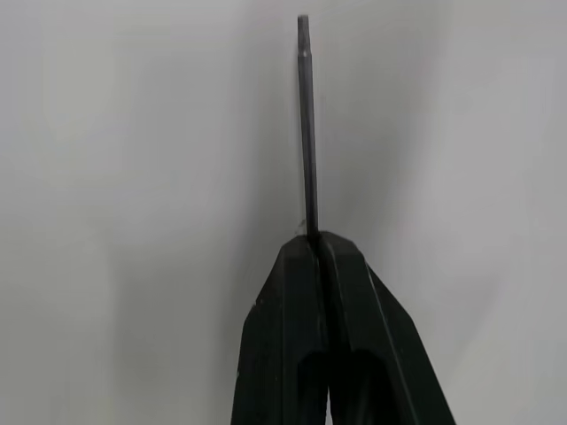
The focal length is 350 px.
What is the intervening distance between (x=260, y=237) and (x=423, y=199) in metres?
0.050

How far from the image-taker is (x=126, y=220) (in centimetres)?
9.3

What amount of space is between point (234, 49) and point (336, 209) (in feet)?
0.166

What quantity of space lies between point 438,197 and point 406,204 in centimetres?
1.0

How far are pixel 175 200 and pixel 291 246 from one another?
0.036 m

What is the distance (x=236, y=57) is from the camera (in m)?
0.084

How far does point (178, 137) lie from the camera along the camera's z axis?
0.089 meters

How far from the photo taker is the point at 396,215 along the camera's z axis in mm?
105

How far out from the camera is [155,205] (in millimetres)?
93

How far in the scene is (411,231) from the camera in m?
0.108

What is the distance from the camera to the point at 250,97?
8.8cm

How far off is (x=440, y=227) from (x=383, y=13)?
64 millimetres

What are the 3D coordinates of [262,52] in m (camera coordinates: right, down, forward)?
(-0.004, -0.039, 0.084)

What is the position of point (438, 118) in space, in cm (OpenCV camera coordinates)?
(4.5, -2.7, 9.6)

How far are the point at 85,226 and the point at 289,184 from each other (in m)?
0.056

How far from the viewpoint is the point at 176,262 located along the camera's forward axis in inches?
3.96

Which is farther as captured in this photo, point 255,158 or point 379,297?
point 255,158

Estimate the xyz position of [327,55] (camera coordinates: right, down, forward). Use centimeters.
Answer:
(1.2, -4.0, 8.6)

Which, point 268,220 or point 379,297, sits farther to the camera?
point 268,220

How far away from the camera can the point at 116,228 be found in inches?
3.70

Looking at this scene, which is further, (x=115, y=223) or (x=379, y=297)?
(x=115, y=223)
